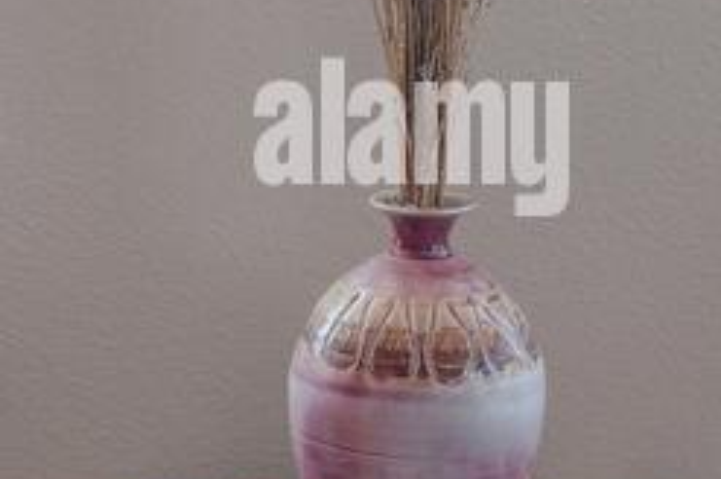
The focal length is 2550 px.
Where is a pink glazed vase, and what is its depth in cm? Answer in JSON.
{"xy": [415, 410], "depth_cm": 149.1}
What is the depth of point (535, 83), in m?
1.680
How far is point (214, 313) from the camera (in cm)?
170.6
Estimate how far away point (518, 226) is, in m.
1.697
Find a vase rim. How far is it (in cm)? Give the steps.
Location: (421, 211)
Endpoints: (372, 205), (474, 208)
Size in pixels = sqrt((474 - 372)^2 + (208 - 205)^2) = 102 px
Actual size: about 6.2 cm
Depth = focal length * actual size / size in pixels = 2550 * 6.2 / 102 = 155.0 cm
